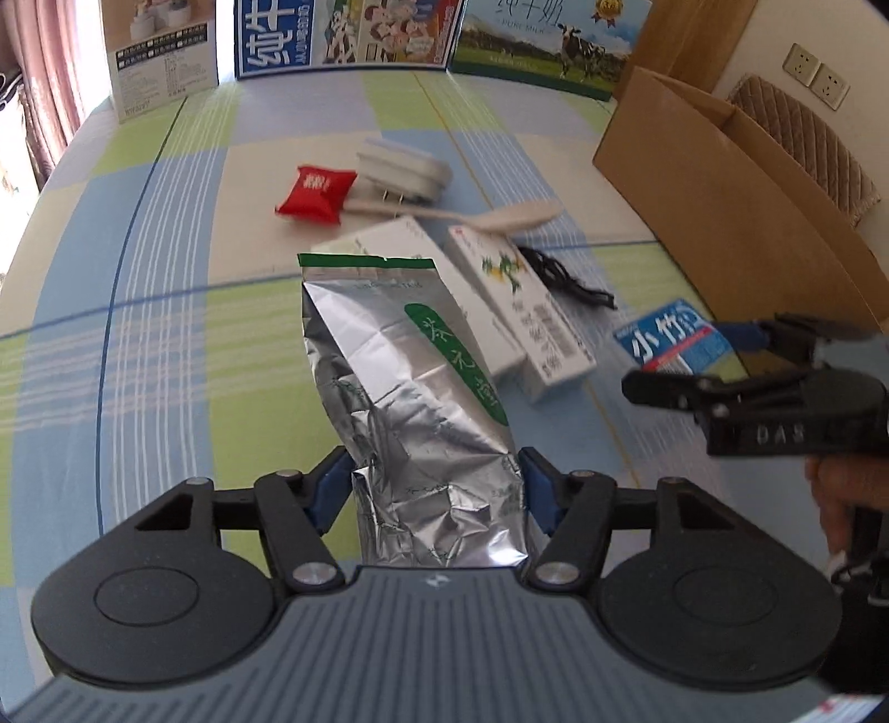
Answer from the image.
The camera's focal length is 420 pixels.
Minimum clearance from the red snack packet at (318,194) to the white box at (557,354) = 76 mm
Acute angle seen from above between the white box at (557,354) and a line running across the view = 66°
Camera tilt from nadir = 32°
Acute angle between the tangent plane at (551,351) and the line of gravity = 87°
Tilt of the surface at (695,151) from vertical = 2°
